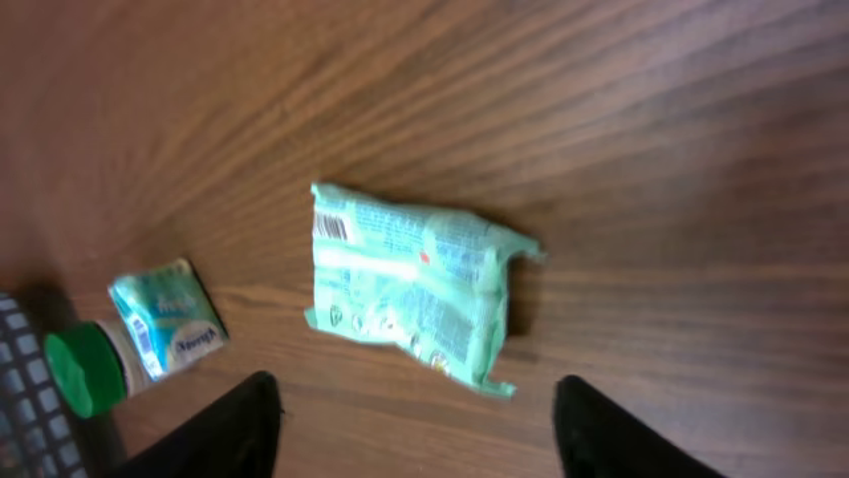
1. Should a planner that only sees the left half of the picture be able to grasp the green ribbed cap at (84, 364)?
Yes.
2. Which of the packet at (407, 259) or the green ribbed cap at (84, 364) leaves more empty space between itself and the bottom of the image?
The packet.
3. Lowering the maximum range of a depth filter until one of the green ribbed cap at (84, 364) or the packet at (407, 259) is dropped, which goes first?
The green ribbed cap.
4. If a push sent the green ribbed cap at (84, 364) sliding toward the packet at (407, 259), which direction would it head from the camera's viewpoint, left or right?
Right.
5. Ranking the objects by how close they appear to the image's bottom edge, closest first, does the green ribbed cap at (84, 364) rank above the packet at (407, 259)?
Yes.
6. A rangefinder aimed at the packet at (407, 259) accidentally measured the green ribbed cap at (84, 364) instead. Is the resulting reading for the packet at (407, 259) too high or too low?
Too high.
